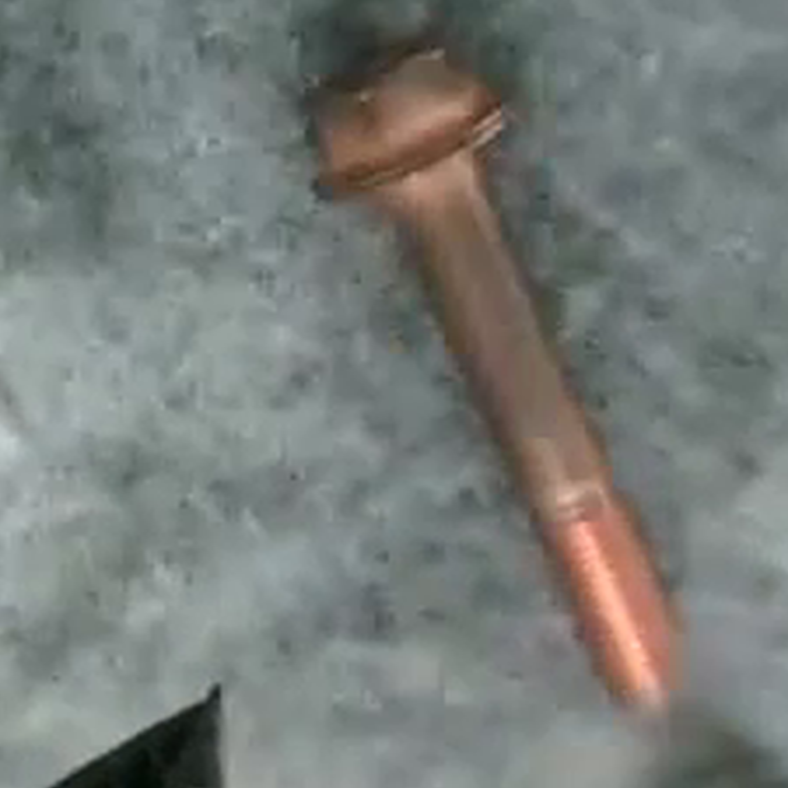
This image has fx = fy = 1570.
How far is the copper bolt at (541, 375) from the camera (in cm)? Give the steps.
True size: about 6.4 cm
Edges: (364, 67), (667, 592)
Size in pixels = sqrt((667 - 364)^2 + (592 - 67)^2) = 606 px
Depth = focal length * true size / size in pixels = 1570 * 6.4 / 606 = 16.6 cm
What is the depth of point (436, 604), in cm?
16.9
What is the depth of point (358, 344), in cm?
16.2
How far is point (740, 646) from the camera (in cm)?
17.4
